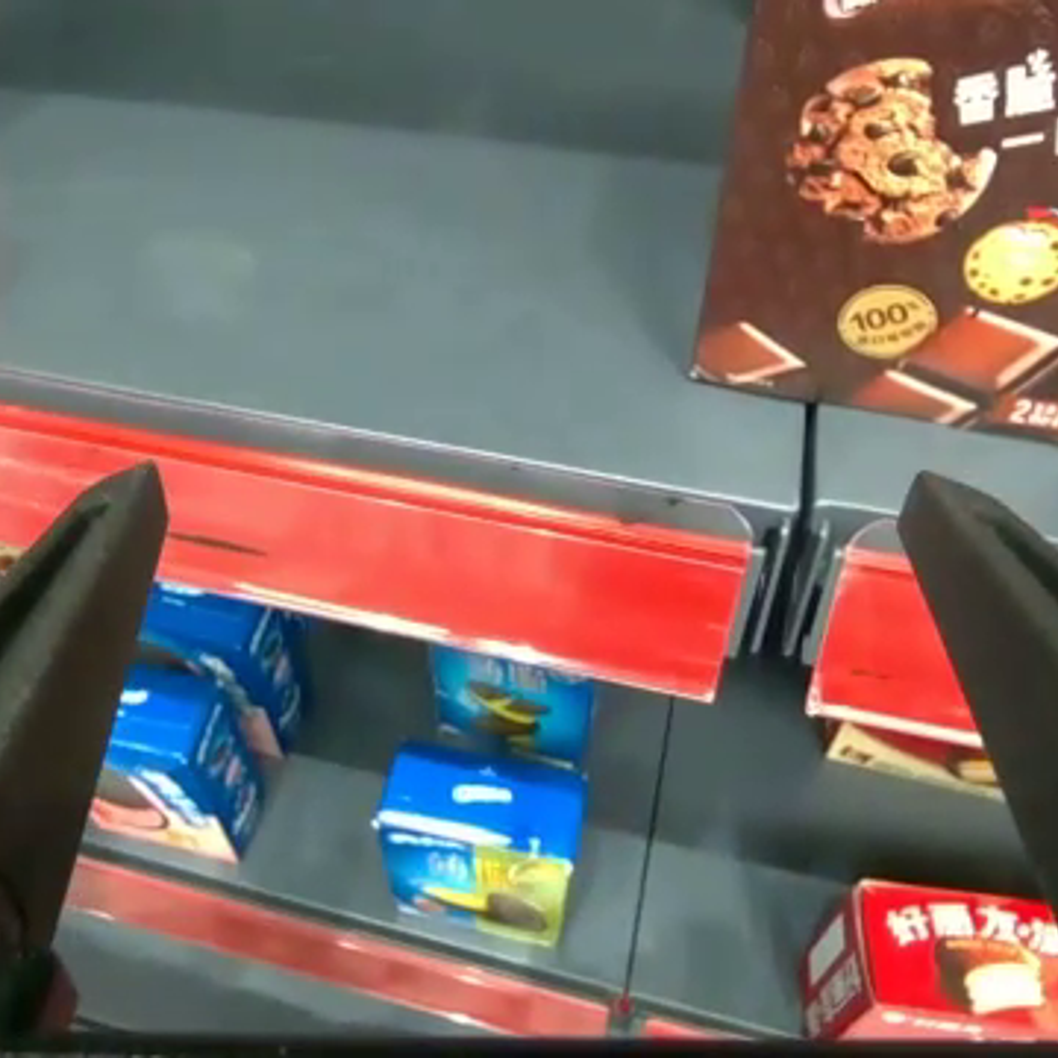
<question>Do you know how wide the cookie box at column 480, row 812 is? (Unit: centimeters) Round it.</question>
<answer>about 10cm</answer>
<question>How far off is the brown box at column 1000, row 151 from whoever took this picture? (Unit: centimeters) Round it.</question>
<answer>about 17cm</answer>
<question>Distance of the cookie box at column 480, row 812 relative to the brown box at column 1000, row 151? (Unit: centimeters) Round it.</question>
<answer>about 38cm</answer>
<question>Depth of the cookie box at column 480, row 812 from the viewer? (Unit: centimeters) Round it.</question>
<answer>about 48cm</answer>
